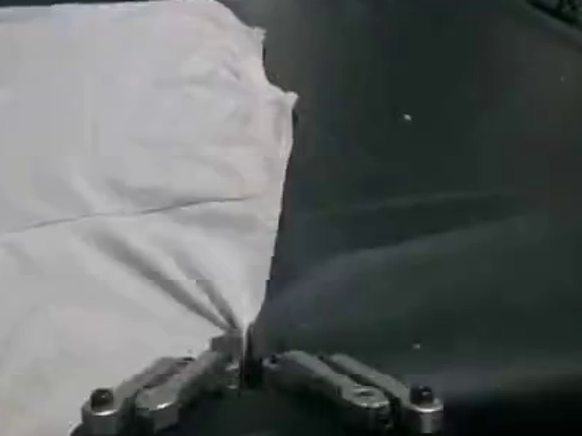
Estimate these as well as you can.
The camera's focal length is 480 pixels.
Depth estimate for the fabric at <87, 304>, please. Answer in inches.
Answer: 8.6 inches
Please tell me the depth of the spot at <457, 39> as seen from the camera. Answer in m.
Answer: 0.489 meters
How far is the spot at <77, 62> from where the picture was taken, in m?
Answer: 0.409 meters
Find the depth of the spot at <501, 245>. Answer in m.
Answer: 0.275 meters
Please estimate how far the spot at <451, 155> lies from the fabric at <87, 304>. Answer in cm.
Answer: 24.9 centimeters
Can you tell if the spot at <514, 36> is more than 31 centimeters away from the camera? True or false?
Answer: true
